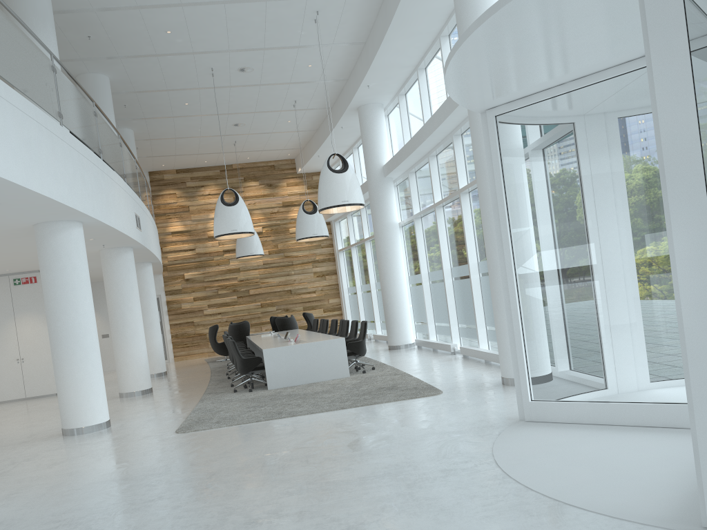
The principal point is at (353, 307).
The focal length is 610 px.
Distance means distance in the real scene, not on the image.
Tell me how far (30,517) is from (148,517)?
118cm

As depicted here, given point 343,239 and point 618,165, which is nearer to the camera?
point 618,165

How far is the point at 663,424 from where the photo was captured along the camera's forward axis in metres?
5.25

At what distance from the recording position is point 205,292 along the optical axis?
21.7 meters

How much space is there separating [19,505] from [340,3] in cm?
948

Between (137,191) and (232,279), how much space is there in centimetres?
863

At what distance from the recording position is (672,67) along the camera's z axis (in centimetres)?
306

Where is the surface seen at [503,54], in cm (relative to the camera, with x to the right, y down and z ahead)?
(113, -190, 459)

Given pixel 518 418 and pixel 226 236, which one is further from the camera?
pixel 226 236

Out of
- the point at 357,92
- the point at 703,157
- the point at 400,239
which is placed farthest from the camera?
the point at 400,239

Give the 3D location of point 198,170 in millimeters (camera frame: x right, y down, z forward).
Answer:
(-5483, -4834, 21659)

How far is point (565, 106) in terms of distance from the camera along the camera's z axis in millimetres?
5572

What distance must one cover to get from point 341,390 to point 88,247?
610 centimetres

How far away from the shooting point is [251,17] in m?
11.1

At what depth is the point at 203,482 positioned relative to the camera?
17.9 feet

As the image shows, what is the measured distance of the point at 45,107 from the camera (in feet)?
25.1

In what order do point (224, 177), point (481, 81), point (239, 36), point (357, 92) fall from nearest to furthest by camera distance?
point (481, 81)
point (239, 36)
point (357, 92)
point (224, 177)

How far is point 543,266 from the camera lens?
586cm

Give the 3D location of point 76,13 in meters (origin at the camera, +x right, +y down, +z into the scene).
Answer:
(-4.58, -4.86, 10.12)

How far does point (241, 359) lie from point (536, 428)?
20.8 ft

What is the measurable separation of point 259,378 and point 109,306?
11.7 ft

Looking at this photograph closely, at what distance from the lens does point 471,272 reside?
37.8 feet

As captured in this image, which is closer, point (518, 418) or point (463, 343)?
point (518, 418)
